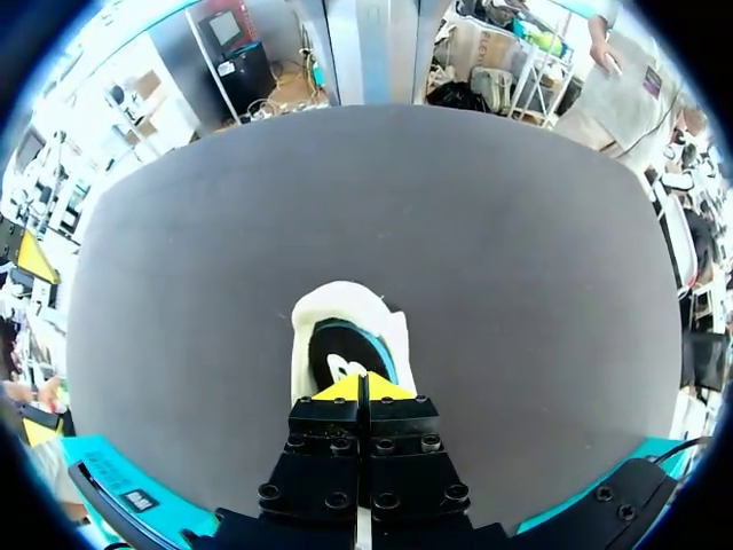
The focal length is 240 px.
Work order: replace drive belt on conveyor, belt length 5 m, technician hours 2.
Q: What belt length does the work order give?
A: 5 m
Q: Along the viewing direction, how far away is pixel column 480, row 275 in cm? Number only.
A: 23.8
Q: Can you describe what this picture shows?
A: A fisheye view from a gripper shows a white shoe with a dark insole on a plain grey surface, with a cluttered room around it.
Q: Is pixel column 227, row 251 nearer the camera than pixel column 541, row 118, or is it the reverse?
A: pixel column 227, row 251
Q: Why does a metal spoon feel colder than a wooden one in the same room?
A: Metal conducts heat away from your hand faster than wood does.
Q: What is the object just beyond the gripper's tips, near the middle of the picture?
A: It is a white shoe with a dark inside.
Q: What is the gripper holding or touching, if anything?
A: Possibly a white shoe; contact isn't clear.
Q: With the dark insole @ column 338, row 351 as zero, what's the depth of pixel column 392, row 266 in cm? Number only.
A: 10.7
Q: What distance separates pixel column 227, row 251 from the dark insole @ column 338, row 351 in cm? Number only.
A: 21.5
